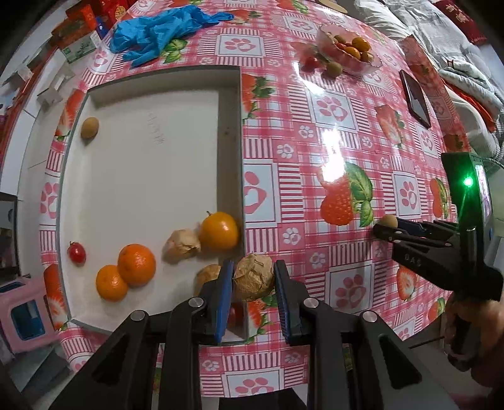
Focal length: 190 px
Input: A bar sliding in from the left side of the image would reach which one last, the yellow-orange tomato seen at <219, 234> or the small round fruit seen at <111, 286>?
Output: the yellow-orange tomato
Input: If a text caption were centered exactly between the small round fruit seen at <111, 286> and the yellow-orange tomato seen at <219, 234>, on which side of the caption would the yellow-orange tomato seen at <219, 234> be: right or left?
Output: right
